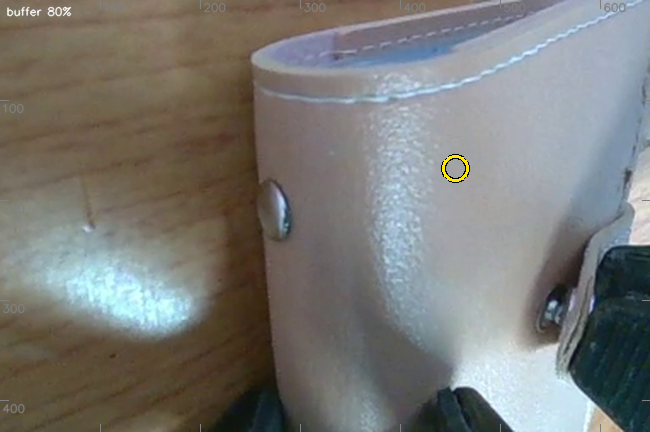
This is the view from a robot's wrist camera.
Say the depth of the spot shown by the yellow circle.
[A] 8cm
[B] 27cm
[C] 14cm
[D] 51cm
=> A
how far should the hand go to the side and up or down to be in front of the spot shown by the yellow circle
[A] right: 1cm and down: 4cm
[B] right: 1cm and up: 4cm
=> B
